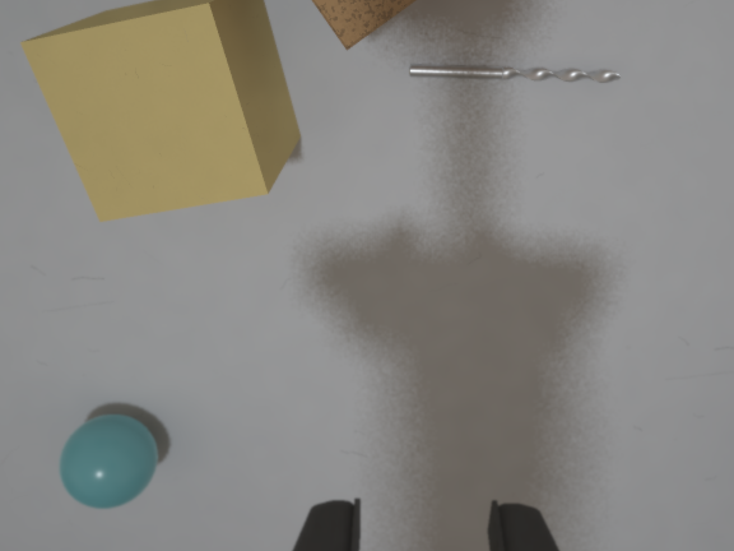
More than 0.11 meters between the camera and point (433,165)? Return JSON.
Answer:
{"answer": true}
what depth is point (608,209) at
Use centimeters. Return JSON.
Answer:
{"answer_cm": 25}
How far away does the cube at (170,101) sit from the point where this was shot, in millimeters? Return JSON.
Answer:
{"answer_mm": 188}
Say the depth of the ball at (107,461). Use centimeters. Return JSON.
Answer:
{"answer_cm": 29}
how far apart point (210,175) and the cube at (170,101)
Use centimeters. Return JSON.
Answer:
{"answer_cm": 2}
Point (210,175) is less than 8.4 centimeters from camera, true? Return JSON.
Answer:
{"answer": false}
